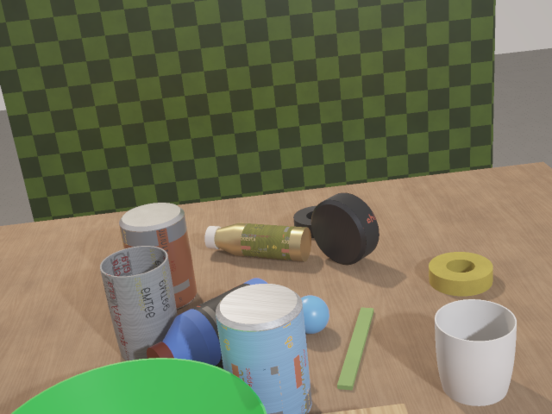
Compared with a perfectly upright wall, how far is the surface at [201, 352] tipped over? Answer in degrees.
roughly 7 deg

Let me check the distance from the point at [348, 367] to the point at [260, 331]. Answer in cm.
roughly 14.9 centimeters

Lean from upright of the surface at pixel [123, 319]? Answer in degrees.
roughly 1 deg

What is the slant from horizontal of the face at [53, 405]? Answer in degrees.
roughly 44 deg

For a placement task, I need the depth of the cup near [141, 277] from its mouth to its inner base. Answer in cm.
roughly 9.8 centimeters

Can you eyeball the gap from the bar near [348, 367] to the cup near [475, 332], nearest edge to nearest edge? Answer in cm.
roughly 7.7 centimeters

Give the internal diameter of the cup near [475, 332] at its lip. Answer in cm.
roughly 6.6 centimeters

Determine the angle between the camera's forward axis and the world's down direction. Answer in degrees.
roughly 67 deg

